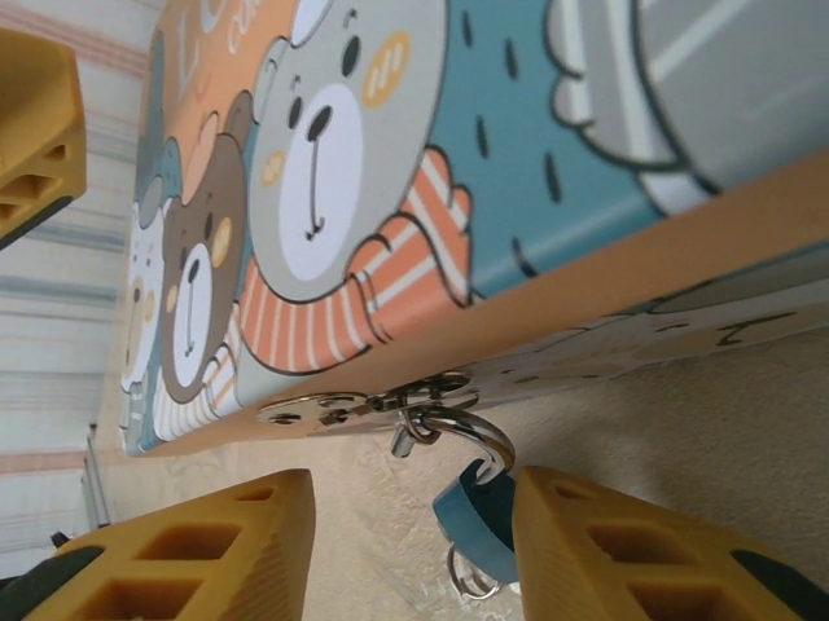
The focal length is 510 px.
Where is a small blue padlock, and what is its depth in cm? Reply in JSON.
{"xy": [473, 510], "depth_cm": 10.0}
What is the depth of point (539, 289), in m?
0.036
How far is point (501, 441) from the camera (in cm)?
8.9
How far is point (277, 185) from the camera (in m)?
0.067
